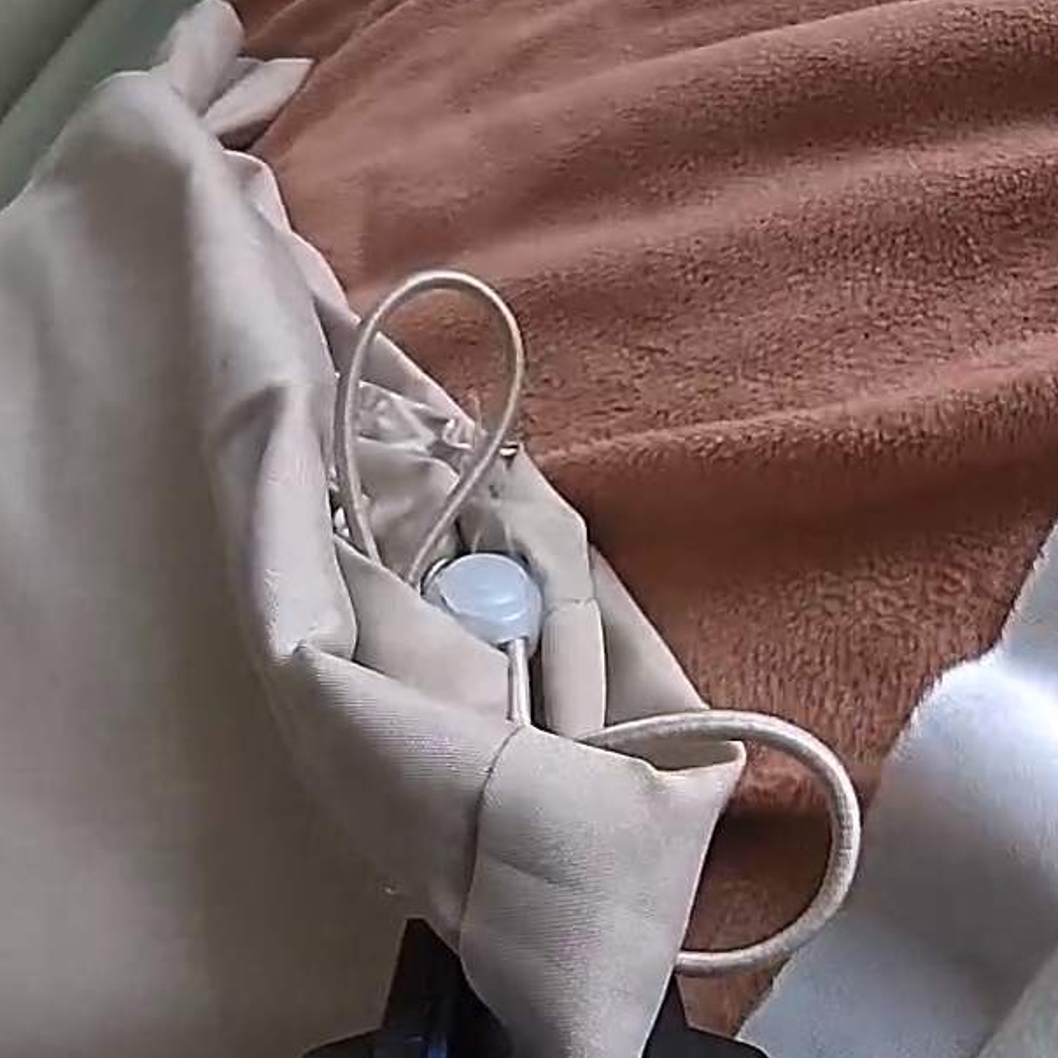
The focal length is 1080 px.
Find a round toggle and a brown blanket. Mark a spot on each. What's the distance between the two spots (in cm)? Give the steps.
Round toggle: pixel (487, 599), depth: about 12.1 cm
Brown blanket: pixel (957, 56), depth: about 13.7 cm
Gap across the image: about 11.3 cm
Depth gap = 13.7 - 12.1 = 1.6 cm
Total distance = sqrt(gap across the image^2 + depth gap^2) = sqrt(11.3^2 + 1.6^2) = 11.4 cm
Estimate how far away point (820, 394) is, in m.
0.129
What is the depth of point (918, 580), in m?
0.116
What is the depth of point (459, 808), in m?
0.092
